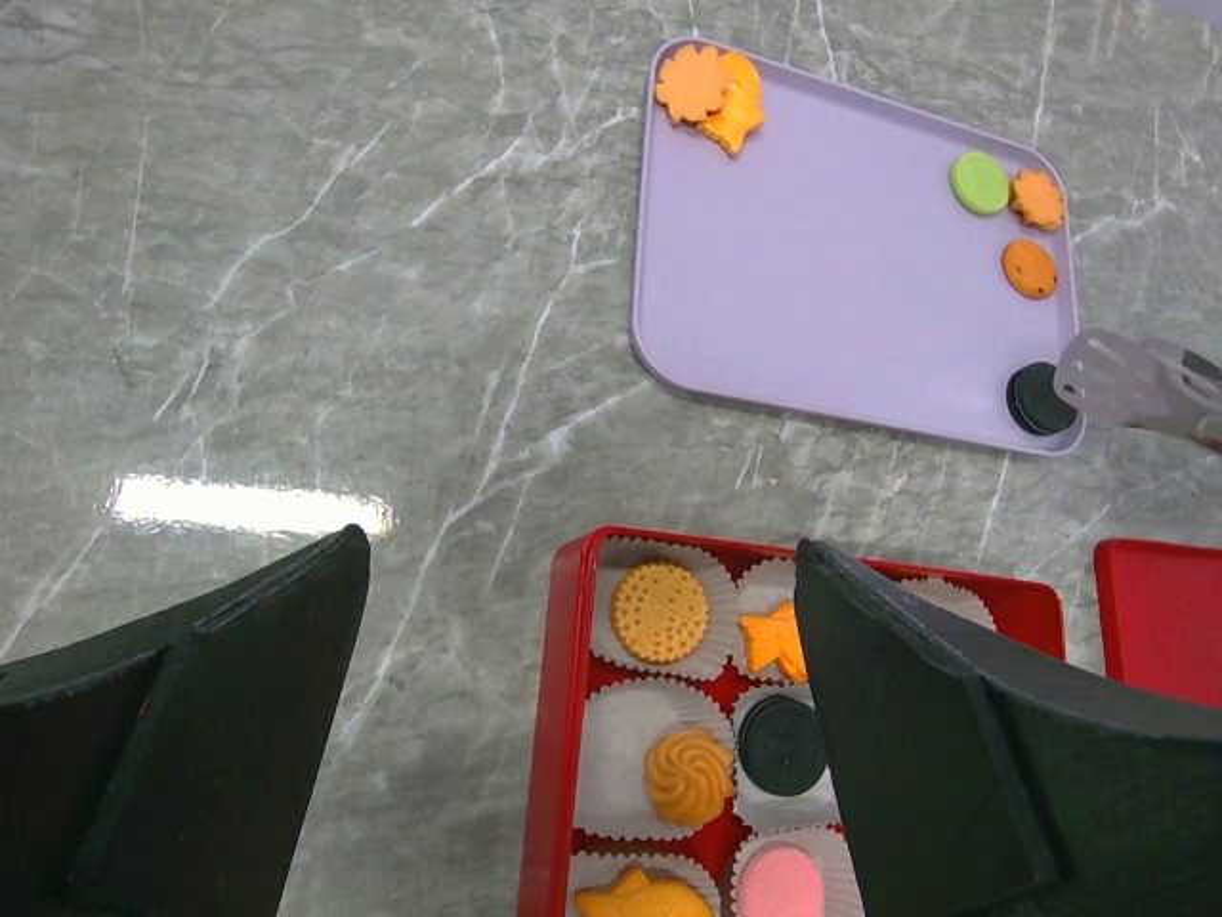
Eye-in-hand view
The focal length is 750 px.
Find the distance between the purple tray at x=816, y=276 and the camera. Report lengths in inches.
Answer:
That's 17.4 in.
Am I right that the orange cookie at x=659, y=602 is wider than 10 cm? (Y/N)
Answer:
N
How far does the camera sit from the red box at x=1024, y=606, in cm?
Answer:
The red box at x=1024, y=606 sits about 38.4 cm away.
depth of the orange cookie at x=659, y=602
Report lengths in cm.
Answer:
35.6 cm.
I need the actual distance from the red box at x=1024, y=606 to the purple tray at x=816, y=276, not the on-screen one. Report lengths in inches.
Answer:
About 8.5 in, straight-line.
